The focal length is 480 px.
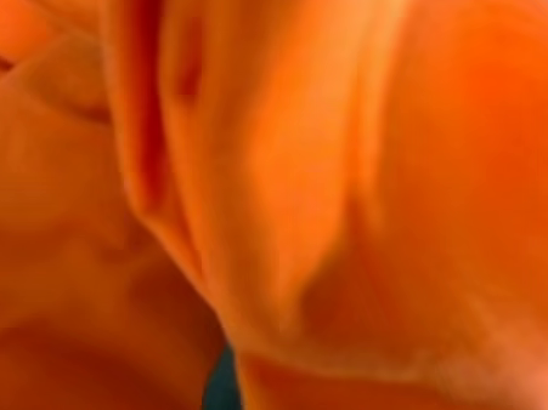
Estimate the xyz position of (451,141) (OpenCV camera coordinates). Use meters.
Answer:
(0.032, -0.012, 0.088)

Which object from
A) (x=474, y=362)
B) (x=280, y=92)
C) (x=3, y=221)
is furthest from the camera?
(x=3, y=221)

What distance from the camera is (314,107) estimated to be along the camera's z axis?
0.092 meters

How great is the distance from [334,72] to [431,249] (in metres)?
0.038

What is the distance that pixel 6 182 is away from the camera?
0.409 feet

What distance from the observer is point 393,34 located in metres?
0.086

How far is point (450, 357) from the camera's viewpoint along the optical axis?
66 millimetres

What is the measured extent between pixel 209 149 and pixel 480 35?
5.2 centimetres

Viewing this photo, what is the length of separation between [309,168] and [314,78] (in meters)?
0.017

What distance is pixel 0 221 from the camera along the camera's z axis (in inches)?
4.91

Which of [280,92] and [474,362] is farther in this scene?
[280,92]

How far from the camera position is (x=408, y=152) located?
9.2cm

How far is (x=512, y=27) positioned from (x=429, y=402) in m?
0.064

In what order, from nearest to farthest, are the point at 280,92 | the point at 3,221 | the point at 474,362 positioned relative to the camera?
the point at 474,362 < the point at 280,92 < the point at 3,221

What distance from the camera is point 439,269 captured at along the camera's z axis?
76 millimetres

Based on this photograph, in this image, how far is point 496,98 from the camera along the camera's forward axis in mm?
86

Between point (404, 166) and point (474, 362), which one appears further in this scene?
point (404, 166)

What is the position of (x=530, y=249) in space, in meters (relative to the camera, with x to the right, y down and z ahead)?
(0.041, 0.007, 0.077)

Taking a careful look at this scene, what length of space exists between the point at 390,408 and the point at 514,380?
0.060 feet

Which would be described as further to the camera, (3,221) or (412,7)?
(3,221)

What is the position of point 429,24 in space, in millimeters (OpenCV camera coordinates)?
(27, -31, 85)

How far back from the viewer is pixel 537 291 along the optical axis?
0.244 feet
